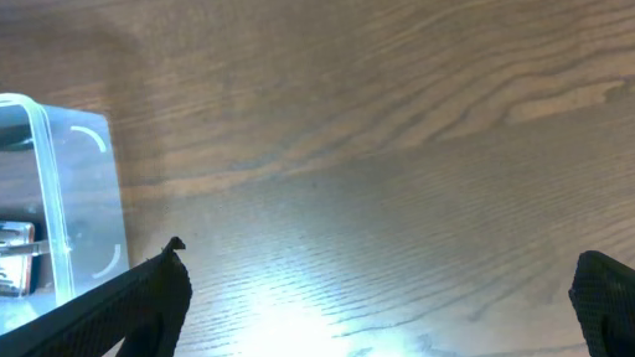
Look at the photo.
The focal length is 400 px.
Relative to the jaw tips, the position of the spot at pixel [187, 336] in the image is lower.
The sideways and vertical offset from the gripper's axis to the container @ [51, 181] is 237 mm left and 78 mm down.
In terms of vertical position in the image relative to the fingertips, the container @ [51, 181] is further up.
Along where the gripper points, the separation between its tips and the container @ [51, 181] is 175 mm.
